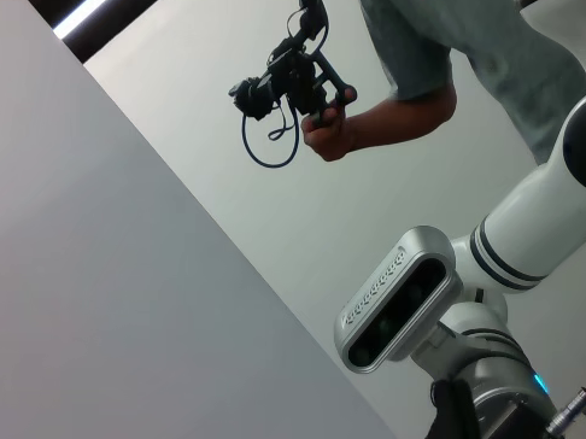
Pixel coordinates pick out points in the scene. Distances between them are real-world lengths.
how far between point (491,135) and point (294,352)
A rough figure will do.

Roughly 2.00m in a straight line.

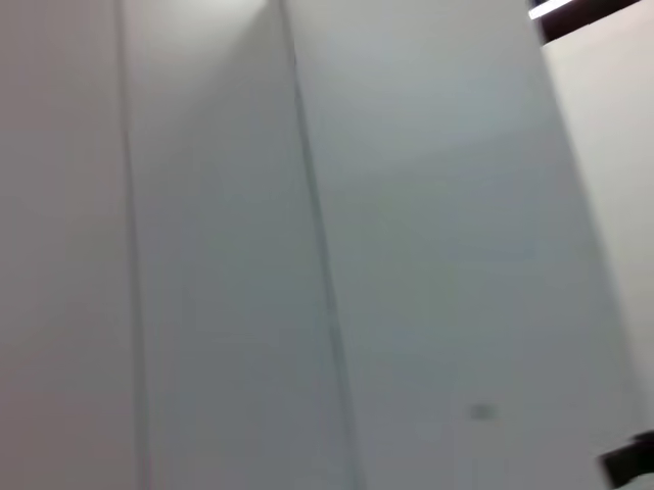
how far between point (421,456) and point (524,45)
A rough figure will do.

Roughly 0.64m in a straight line.

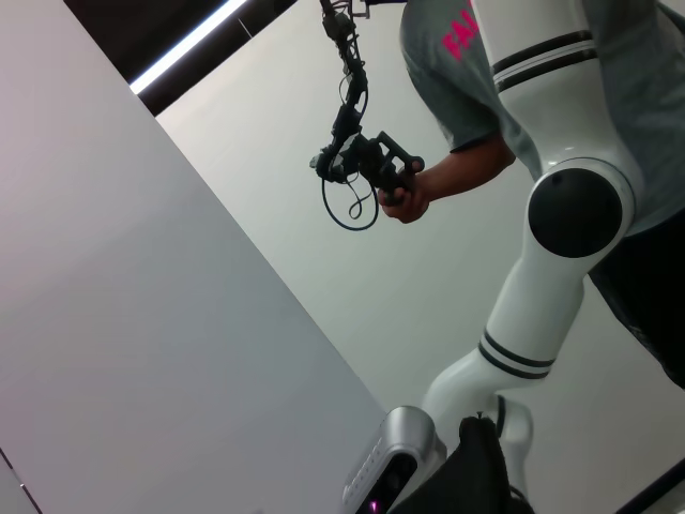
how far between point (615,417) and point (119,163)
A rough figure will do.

Roughly 2.24m in a straight line.

